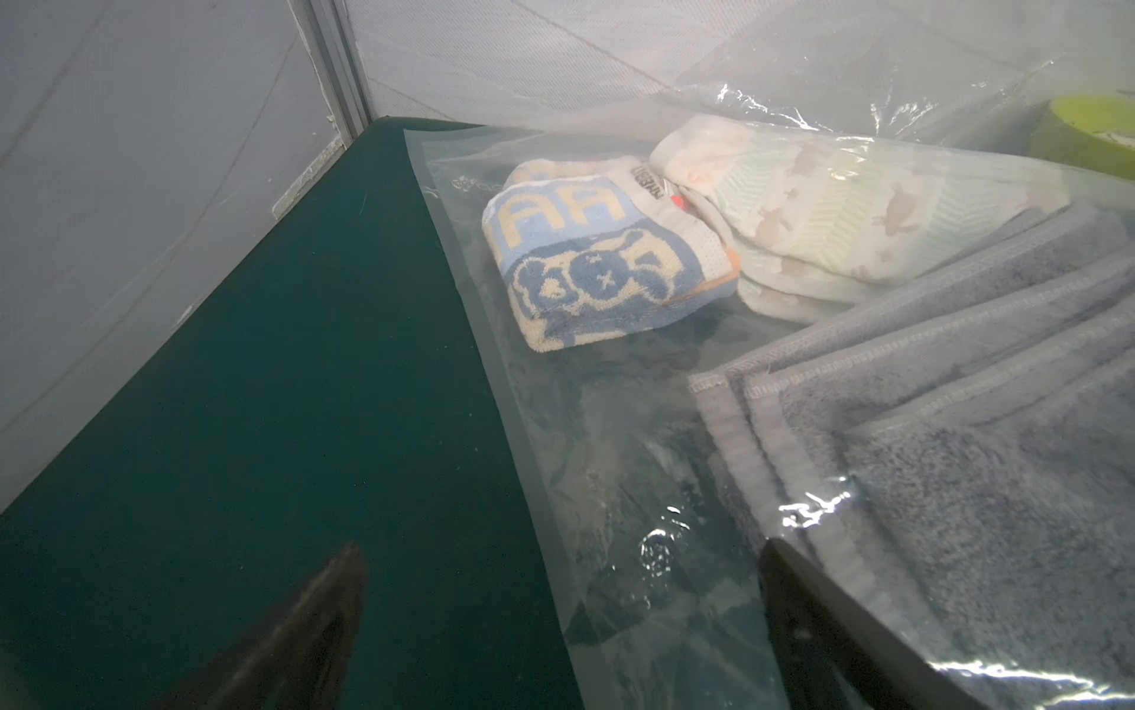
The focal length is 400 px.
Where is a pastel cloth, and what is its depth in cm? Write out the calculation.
Location: (609, 262)
Endpoints: (501, 273), (712, 229)
Apparent span = sqrt((712 - 501)**2 + (273 - 229)**2) = 216 px
Real span ~ 12.4 cm
Depth = focal length * real span / apparent span = 400 * 12.4 / 216 = 23.0 cm
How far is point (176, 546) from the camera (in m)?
0.162
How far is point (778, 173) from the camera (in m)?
0.244
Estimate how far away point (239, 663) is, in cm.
6.2
